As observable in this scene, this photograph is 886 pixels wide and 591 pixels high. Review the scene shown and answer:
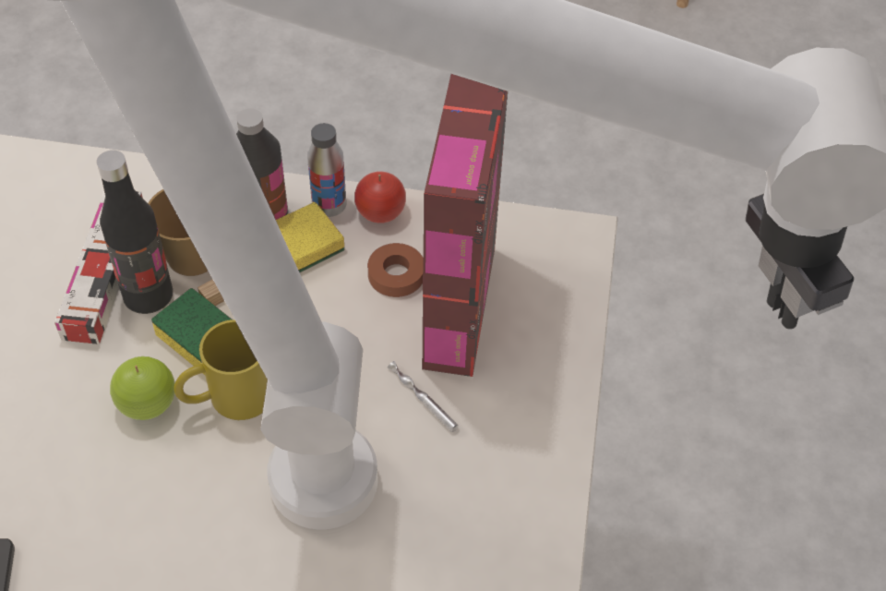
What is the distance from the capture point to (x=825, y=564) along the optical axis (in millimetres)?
2084

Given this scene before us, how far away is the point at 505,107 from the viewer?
4.328 feet

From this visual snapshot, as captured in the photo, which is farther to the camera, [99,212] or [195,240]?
[99,212]

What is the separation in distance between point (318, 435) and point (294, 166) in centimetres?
151.2

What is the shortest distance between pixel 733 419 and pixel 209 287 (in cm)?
114.7

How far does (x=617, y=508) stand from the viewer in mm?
2140

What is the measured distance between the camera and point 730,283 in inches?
96.31

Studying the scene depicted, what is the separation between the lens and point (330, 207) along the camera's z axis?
1.555 metres

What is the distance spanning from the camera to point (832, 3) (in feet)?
9.749

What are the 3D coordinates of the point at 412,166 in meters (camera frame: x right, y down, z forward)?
(-0.065, -0.272, 2.620)

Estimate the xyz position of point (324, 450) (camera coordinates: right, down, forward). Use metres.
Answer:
(-0.114, 0.148, 1.190)

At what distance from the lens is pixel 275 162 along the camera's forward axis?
146.7 cm

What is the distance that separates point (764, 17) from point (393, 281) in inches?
70.32

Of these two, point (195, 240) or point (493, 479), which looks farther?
point (493, 479)

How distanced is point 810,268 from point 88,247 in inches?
34.63

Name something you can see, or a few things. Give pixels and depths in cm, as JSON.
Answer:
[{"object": "box", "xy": [460, 223], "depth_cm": 121.7}, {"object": "bottle", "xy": [132, 239], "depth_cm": 136.5}]

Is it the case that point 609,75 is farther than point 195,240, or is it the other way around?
point 195,240

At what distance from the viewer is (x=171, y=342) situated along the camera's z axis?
1427 millimetres
